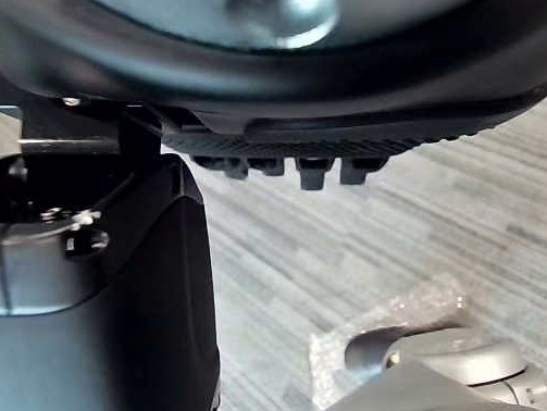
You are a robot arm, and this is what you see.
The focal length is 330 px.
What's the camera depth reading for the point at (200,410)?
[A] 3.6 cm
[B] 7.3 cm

[B]

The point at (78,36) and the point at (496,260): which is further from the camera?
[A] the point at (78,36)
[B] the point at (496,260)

[B]

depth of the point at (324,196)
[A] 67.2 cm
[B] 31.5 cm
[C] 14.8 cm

[A]

